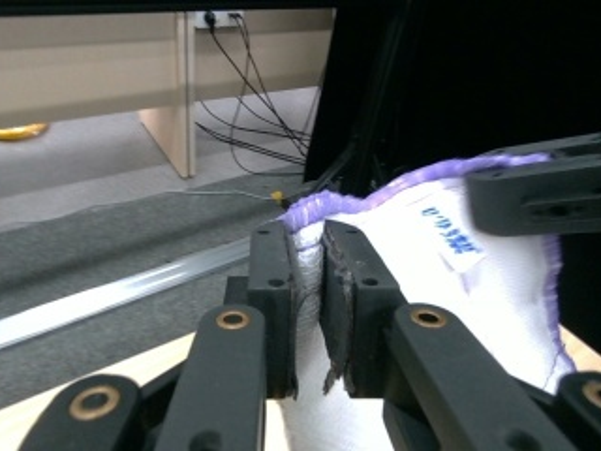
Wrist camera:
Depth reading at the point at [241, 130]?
around 2.03 metres
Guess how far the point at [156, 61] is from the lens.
around 1.33 metres
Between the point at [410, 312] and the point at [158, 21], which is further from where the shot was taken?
the point at [158, 21]
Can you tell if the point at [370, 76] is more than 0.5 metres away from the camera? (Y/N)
Y
